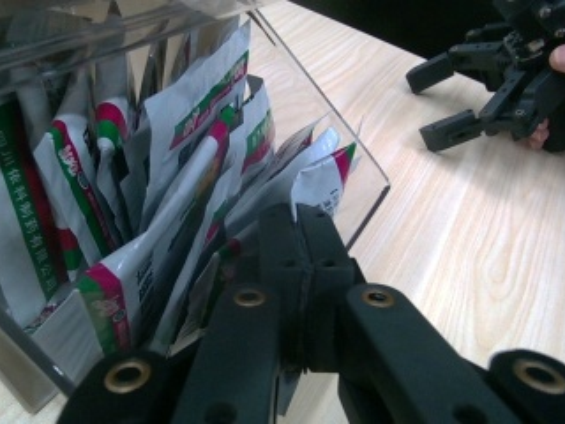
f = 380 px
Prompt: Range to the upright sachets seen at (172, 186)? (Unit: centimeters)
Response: 9.1 cm

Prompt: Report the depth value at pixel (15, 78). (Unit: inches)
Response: 2.9 in

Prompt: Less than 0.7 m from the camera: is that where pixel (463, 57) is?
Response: yes

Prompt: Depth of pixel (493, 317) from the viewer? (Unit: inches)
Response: 8.7 in

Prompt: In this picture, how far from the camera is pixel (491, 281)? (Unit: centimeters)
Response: 24.0 cm

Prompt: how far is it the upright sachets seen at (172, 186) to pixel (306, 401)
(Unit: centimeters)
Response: 12.3 cm

